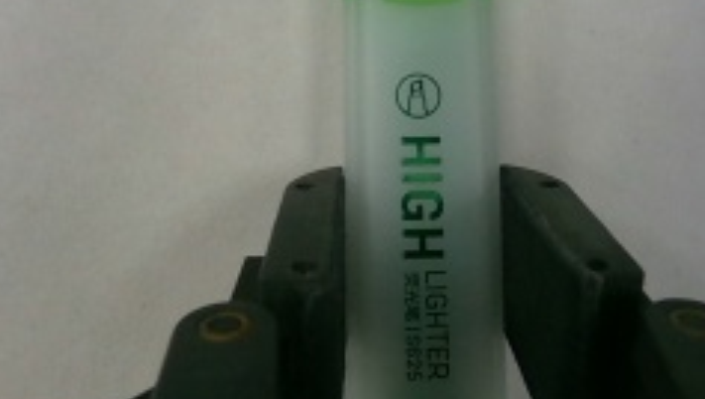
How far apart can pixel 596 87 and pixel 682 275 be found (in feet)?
0.118

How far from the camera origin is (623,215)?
0.367ft

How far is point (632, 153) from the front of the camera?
4.42 inches

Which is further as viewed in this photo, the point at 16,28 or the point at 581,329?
the point at 16,28

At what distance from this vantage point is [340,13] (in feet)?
0.373

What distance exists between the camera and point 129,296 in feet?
0.372

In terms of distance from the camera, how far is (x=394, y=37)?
0.280 ft

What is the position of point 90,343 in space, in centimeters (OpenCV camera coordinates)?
(-4.5, 2.5, 11.3)

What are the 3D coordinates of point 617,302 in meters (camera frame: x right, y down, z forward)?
(0.029, 0.011, 0.069)

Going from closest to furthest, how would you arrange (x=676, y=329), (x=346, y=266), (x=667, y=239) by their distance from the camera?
(x=676, y=329) < (x=346, y=266) < (x=667, y=239)

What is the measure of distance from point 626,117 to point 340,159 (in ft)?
0.167

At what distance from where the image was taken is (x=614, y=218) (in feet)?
0.367

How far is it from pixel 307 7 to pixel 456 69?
0.129 ft

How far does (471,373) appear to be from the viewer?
0.085 meters

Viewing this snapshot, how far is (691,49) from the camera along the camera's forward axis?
0.369 ft

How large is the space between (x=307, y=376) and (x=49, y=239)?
6.6 cm

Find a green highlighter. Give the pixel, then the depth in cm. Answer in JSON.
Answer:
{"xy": [423, 117], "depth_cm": 8.6}

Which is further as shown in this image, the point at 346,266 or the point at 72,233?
the point at 72,233
